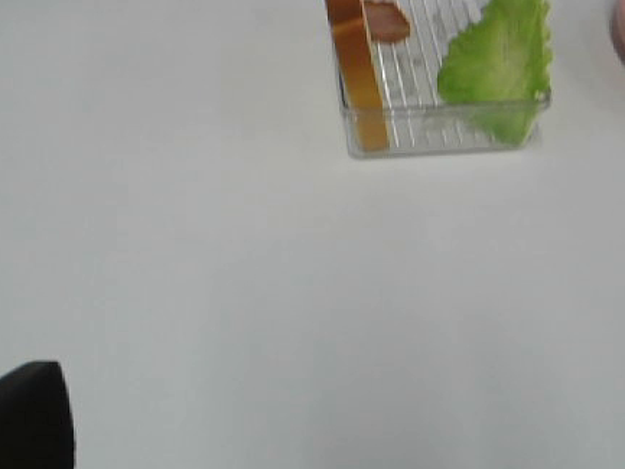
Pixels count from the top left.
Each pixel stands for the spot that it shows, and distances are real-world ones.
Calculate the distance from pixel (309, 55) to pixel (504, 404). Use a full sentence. The real-world distance between pixel (309, 55) and pixel (504, 404) is approximately 0.292 metres.
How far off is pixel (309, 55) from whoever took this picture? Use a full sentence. The estimated depth of pixel (309, 55) from the camera is 0.526 metres.
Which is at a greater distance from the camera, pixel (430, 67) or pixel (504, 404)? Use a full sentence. Of pixel (430, 67) and pixel (504, 404), the camera is farther from pixel (430, 67).
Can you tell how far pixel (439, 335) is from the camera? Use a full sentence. From where the picture was taken, pixel (439, 335) is about 0.385 metres away.
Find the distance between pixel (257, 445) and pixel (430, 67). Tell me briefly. distance from pixel (257, 445) to pixel (430, 67) is roughly 0.303 metres
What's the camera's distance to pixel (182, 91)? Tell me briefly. The camera is separated from pixel (182, 91) by 0.503 metres.
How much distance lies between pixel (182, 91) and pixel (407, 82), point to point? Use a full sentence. A string stretched from pixel (182, 91) to pixel (407, 82) would measure 0.159 metres.
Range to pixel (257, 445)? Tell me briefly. The z-distance from the camera to pixel (257, 445) is 0.353 metres.
